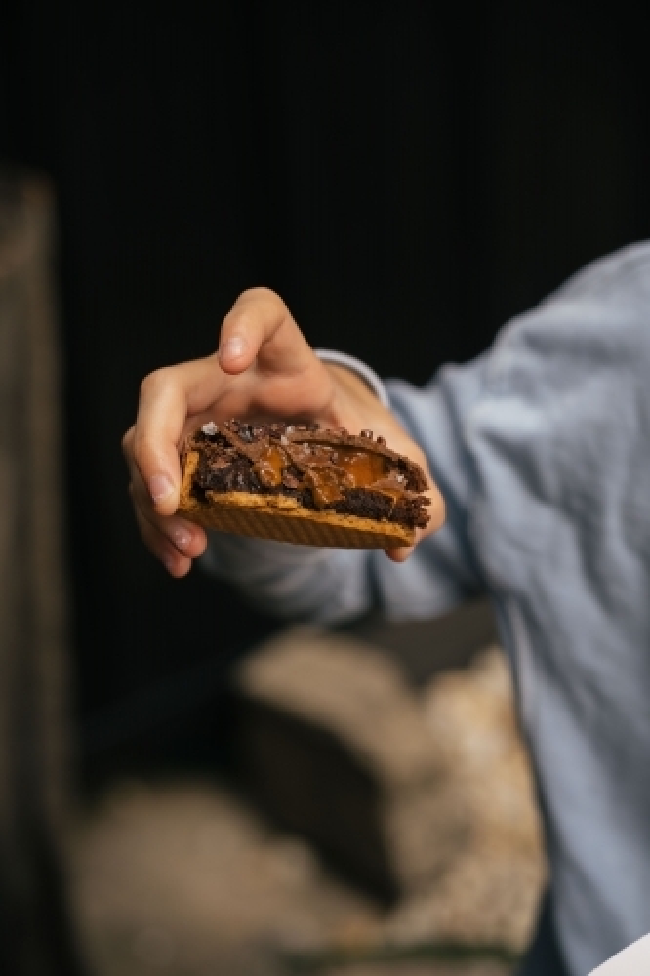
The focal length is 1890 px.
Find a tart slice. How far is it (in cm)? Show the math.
Pixel: (301, 485)
Edges: (184, 469), (428, 502)
Apparent size = √((428 − 184)² + (502 − 469)²) = 246 px
Physical size ≈ 10.5 cm
Distance = focal length × physical size / apparent size = 1890 × 10.5 / 246 = 80.7 cm
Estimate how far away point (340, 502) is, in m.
0.809
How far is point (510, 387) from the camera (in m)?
1.138
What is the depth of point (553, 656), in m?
1.105
